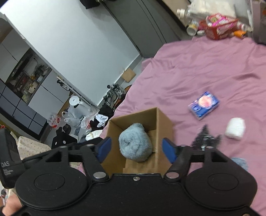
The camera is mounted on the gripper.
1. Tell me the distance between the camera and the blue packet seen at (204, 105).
281 mm.
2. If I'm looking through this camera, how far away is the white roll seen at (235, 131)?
190 mm.
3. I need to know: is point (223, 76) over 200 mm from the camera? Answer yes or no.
Yes.
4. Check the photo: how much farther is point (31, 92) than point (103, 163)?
1375 mm.
